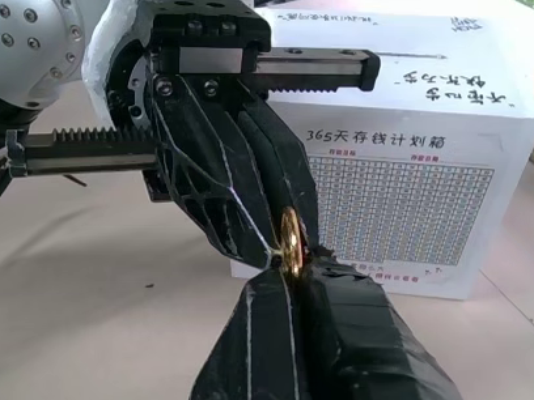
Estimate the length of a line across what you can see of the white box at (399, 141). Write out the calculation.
Real span ≈ 20.7 cm
Edges: (392, 292), (405, 16)
Apparent span = sqrt((405 - 392)^2 + (292 - 16)^2) = 276 px
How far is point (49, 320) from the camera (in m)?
0.36
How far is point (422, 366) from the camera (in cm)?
6.4
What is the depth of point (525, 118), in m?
0.30
